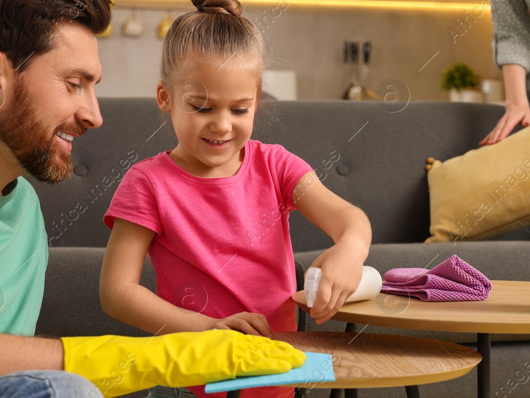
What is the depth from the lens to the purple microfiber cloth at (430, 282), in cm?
106.2
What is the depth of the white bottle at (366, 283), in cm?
102.2
